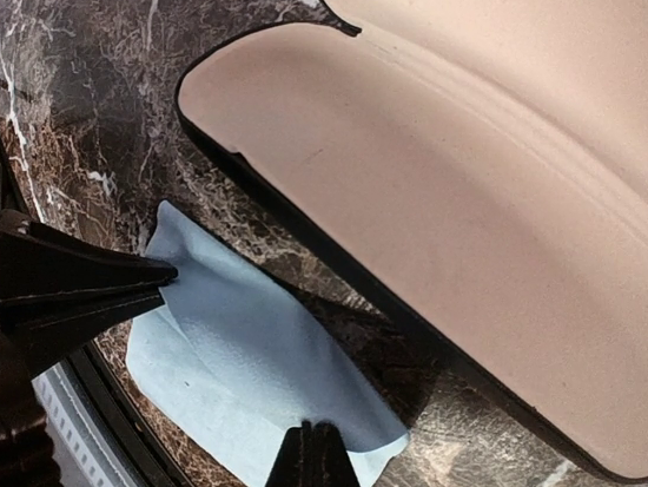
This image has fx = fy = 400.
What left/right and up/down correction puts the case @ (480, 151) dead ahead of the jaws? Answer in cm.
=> 4.6 to the right and 6.4 up
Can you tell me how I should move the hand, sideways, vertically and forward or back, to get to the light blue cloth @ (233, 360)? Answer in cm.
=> 2.4 to the left, 0.4 up and 2.7 forward
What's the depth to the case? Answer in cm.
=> 10.2
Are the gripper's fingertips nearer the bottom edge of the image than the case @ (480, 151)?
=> yes
